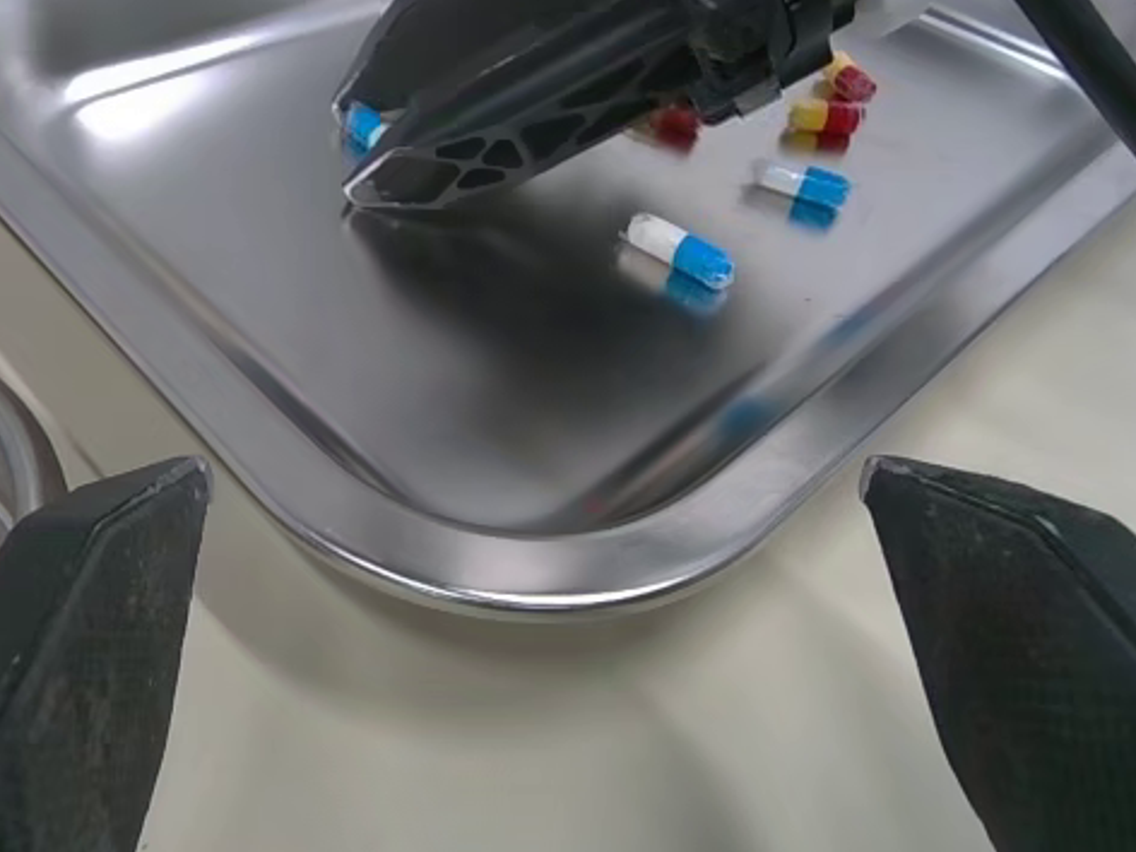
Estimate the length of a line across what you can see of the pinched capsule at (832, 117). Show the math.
True span ≈ 1.8 cm
Endpoints: (790, 113), (862, 120)
Span in the image = √((862 − 790)² + (120 − 113)²) = 72 px
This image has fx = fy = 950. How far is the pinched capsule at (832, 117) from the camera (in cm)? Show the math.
Distance = focal length × true span ÷ span in the image = 950 × 1.8 ÷ 72 = 23.8 cm
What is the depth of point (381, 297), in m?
0.183
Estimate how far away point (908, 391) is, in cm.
14.7
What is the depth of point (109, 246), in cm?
15.1
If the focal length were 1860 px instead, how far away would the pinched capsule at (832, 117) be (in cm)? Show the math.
Distance = focal length × true span ÷ span in the image = 1860 × 1.8 ÷ 72 = 46.5 cm
